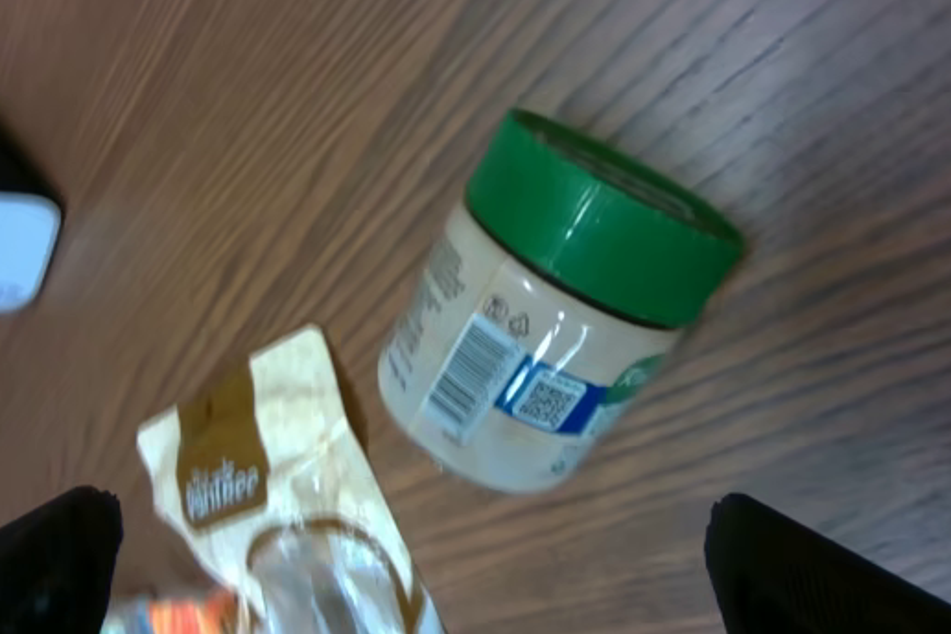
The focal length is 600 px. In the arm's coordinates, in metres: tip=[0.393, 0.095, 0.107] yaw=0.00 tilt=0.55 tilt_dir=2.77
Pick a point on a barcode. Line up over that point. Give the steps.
Barcode: pixel (485, 358)
Going straight down, the gripper lands at: (540, 405)
Offset right in the picture ≈ -0.012 m
Offset up in the picture ≈ 0.010 m
Picture right, in the arm's axes = (cos(yaw), sin(yaw)) = (cos(0.00), sin(0.00)) = (1.000, 0.000)
Picture up, in the arm's axes = (-sin(yaw), cos(yaw)) = (0.000, 1.000)
Move = offset right × picture right + offset up × picture up = -0.012 × (1.000, 0.000) + 0.010 × (0.000, 1.000) = (-0.012, 0.010) m
Target = tip + move = (0.393, 0.095) + (-0.012, 0.010) = (0.381, 0.105) m
Distance to move = √((-0.012)² + 0.010²) = 0.016 m
Lined up already (within 0.02 m)? 0.016 < 0.02, so yes
